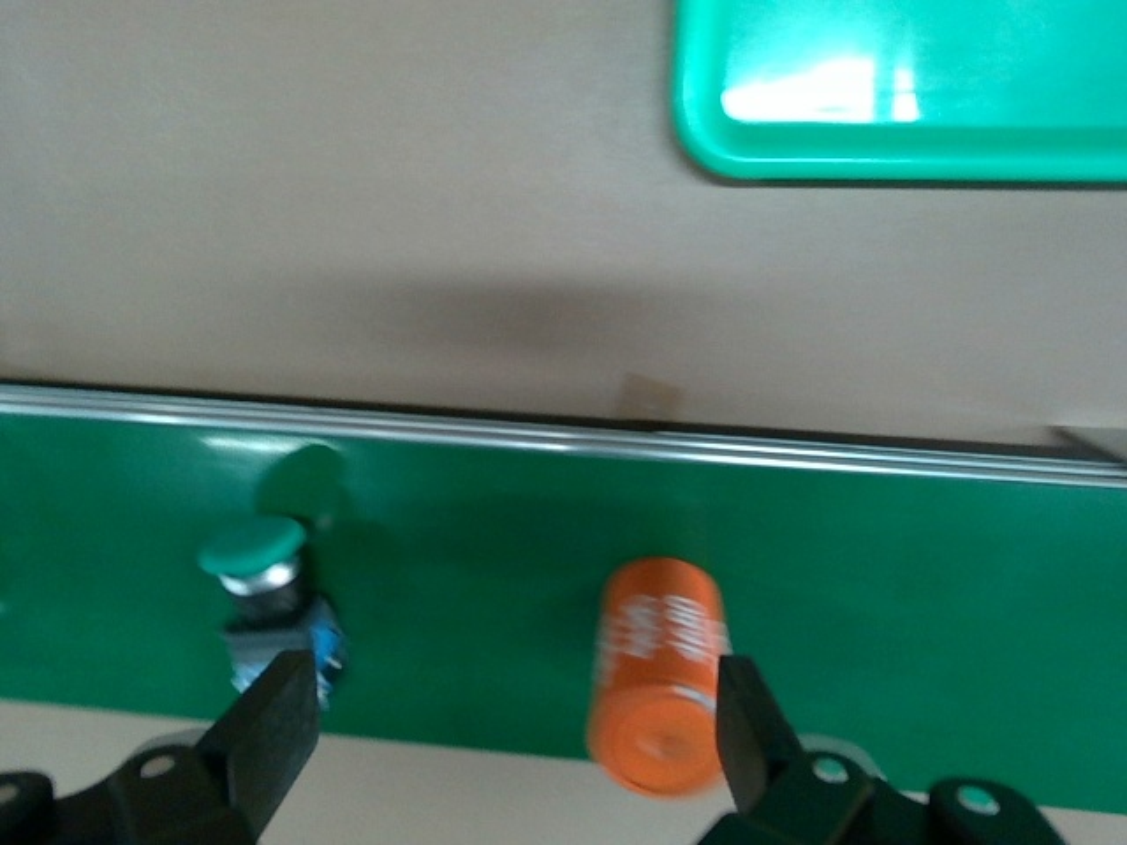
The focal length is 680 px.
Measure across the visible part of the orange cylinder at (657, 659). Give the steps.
Physical size ~ 8.5 cm
Endpoints: (652, 794), (662, 558)
Apparent size = sqrt((662 - 652)**2 + (794 - 558)**2) = 236 px
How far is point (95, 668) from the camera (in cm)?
31.8
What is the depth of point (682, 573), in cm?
26.2
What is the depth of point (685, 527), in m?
0.268
